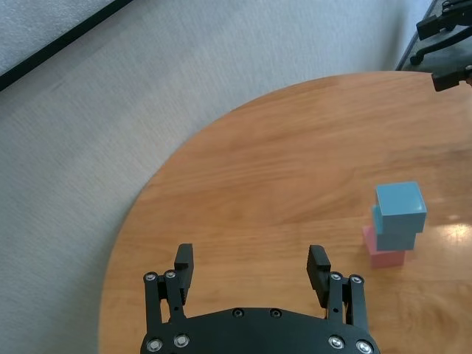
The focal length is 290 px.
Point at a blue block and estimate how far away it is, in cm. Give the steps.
Location: (403, 210)
Edges: (399, 183), (405, 232)
Span in pixels = sqrt((405 - 399)**2 + (232 - 183)**2) = 49 px
Actual span ~ 4.1 cm
Depth = focal length * actual span / span in pixels = 290 * 4.1 / 49 = 24.3 cm
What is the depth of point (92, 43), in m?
0.397
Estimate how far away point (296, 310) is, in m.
0.285
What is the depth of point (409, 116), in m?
0.393
